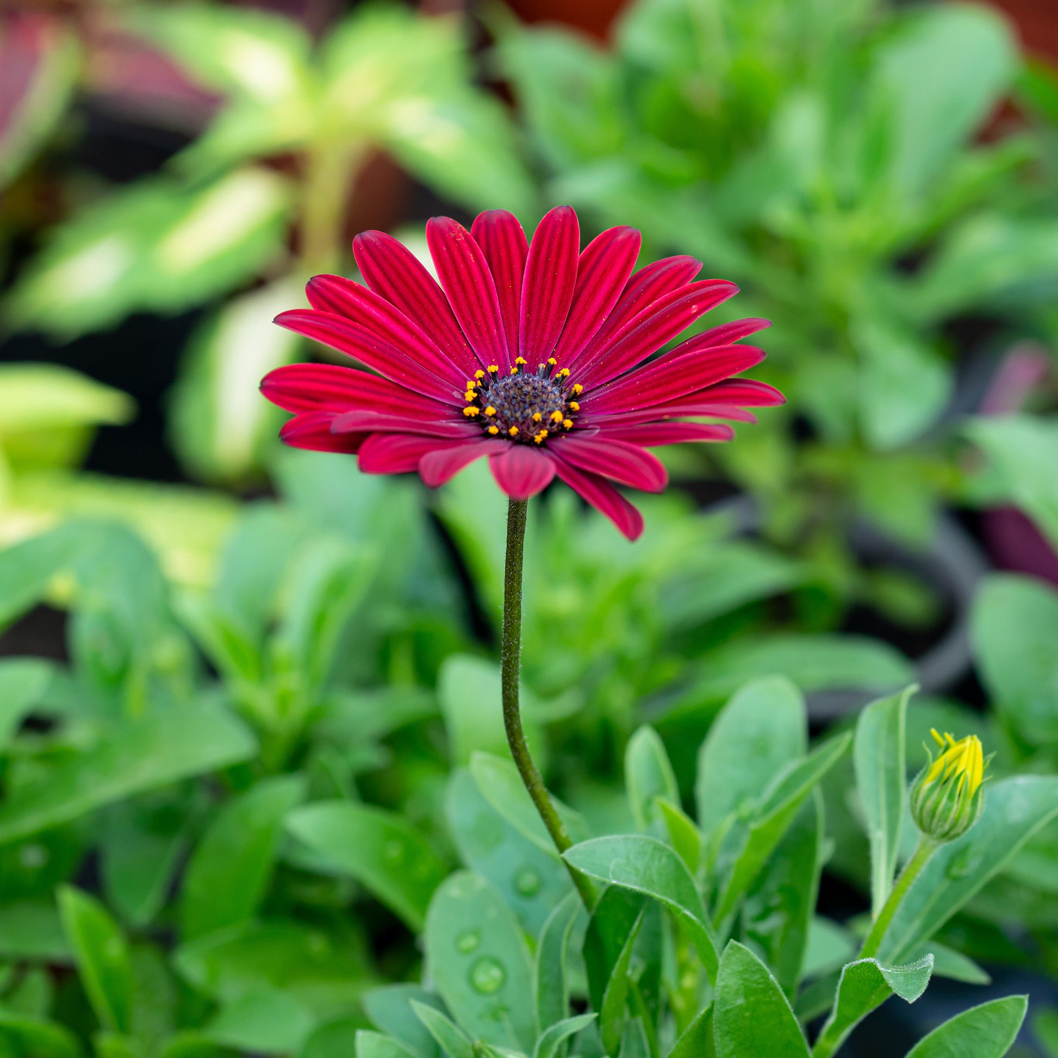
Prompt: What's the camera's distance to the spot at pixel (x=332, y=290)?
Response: Roughly 8.1 inches.

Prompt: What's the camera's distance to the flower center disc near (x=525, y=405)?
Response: Roughly 8.6 inches.

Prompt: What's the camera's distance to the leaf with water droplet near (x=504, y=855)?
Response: Roughly 10.1 inches.

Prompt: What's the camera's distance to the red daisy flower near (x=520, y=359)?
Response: Roughly 8.9 inches.

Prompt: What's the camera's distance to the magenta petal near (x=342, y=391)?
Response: Roughly 7.9 inches.

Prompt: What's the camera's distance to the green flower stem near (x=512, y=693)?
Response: Roughly 7.8 inches.

